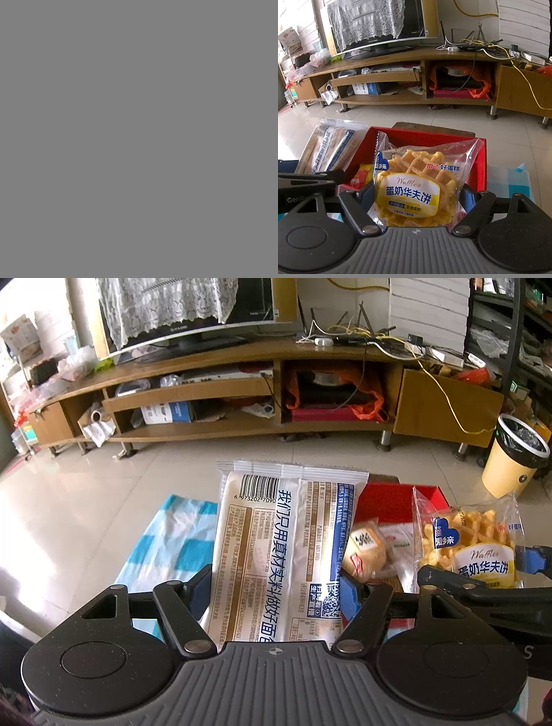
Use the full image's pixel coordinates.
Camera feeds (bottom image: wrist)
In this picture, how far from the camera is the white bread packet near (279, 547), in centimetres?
14.1 centimetres
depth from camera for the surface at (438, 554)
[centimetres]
12.9 centimetres
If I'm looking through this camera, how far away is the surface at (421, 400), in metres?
0.683 metres
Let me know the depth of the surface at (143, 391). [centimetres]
77.6 centimetres
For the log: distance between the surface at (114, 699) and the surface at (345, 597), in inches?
4.4 inches
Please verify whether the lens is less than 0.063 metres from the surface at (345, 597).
no
